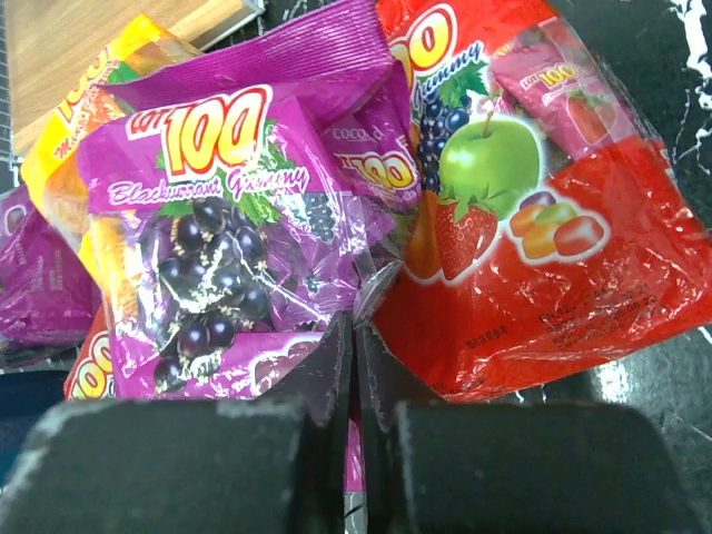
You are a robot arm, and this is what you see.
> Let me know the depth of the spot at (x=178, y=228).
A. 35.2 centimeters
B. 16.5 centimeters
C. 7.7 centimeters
B.
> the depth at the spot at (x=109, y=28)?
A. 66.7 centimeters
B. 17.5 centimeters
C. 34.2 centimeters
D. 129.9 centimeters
C.
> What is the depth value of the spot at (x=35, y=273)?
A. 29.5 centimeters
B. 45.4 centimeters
A.
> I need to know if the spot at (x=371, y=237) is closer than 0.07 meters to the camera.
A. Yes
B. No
B.
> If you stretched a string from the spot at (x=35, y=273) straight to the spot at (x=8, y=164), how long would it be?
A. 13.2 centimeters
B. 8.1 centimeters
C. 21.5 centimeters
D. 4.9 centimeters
C.
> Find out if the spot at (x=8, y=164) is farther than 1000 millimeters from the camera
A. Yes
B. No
B.
